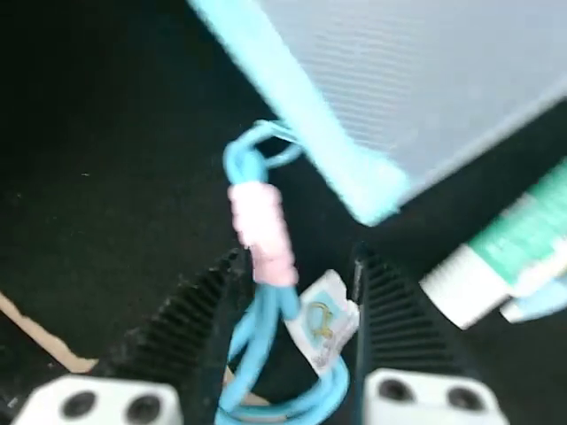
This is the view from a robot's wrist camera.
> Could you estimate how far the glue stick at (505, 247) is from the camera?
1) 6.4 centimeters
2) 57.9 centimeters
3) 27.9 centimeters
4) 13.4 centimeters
4)
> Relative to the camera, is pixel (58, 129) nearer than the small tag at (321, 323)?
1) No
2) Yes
2)
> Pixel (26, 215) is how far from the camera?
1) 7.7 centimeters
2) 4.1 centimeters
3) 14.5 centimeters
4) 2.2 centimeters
3)
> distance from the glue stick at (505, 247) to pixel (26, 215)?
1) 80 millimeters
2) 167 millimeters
2)
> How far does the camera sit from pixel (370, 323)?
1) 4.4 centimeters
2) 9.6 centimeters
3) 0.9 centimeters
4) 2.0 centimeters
2)
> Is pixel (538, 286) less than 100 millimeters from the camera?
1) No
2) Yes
1)
